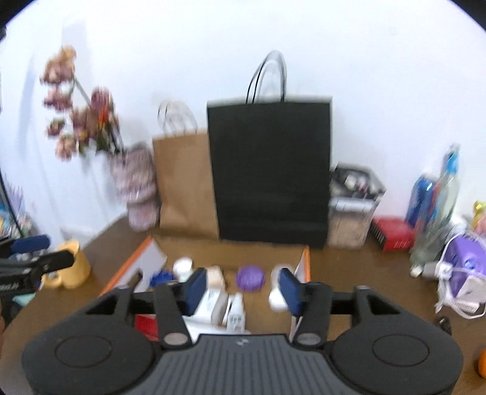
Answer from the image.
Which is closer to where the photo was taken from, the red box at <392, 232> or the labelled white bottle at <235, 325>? The labelled white bottle
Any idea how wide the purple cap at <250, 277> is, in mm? Approximately 54 millimeters
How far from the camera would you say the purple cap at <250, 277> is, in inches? Approximately 16 inches
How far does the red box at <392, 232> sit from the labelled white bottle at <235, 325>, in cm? Approximately 41 centimeters
